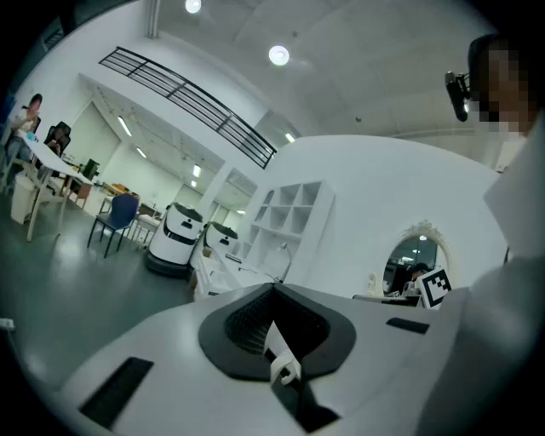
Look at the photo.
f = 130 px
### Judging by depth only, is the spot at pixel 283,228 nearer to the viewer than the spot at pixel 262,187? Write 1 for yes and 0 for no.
1

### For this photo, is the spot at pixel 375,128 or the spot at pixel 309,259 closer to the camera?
The spot at pixel 309,259

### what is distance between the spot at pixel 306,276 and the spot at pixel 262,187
About 2.20 meters

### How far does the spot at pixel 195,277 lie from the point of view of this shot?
About 1.56 meters

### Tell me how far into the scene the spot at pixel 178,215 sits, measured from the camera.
About 1.59 meters

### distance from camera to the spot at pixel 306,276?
About 1.15 meters

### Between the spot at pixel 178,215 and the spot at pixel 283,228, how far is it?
About 1.48 meters

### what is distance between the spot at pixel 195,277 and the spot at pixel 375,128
About 6.02 meters

